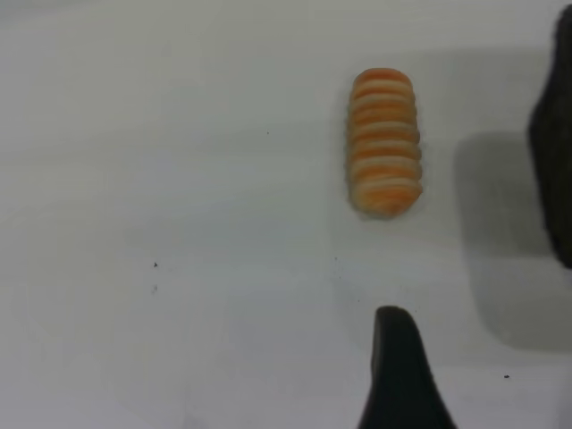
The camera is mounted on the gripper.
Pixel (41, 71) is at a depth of 55.0 centimeters.
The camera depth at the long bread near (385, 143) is 47.9 centimeters.
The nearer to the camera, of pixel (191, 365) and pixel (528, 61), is pixel (191, 365).
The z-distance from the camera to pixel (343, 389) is 42.9 centimeters.
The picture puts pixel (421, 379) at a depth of 9.5 centimeters.
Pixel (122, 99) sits 53.8 centimeters from the camera.
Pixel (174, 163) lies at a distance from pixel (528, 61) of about 37.3 centimeters.
